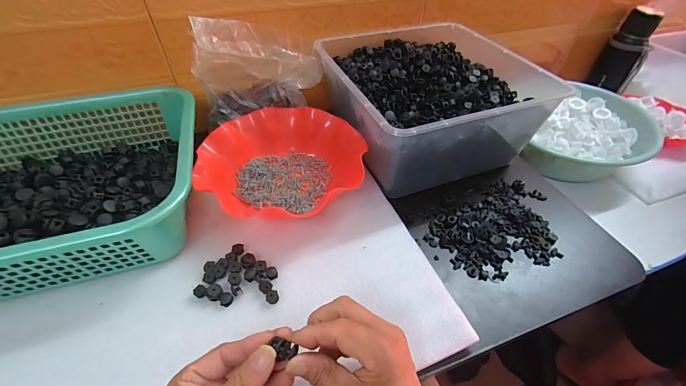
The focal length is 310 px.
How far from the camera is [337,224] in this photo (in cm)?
42.9

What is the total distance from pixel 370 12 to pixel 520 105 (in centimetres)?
31.3

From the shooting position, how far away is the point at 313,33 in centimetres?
54.3

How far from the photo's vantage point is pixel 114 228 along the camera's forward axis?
0.952 ft

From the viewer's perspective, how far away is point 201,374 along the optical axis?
24.5 cm

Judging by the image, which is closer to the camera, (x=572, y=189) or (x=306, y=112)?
(x=306, y=112)

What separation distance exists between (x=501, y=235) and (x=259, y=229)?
1.070ft

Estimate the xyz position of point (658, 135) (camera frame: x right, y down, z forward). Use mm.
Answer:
(592, -108, 577)

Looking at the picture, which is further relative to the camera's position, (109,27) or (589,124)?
(589,124)

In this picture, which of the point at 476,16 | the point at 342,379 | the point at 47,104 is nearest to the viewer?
the point at 342,379

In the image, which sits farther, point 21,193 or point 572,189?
point 572,189

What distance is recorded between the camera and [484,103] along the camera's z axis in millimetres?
483

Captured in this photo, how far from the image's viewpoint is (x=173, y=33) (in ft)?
1.577

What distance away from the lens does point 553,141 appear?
613 millimetres

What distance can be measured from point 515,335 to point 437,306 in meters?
0.089

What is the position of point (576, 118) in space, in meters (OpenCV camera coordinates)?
(0.507, -0.161, 0.671)

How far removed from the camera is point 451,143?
418 millimetres

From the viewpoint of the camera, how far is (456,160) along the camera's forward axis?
17.85 inches

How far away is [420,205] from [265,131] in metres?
0.271

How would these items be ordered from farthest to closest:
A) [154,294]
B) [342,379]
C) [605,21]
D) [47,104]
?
1. [605,21]
2. [47,104]
3. [154,294]
4. [342,379]

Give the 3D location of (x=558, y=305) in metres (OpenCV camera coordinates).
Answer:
(0.248, 0.129, 0.357)

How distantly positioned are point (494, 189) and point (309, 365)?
0.386 metres

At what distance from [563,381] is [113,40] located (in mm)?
1393
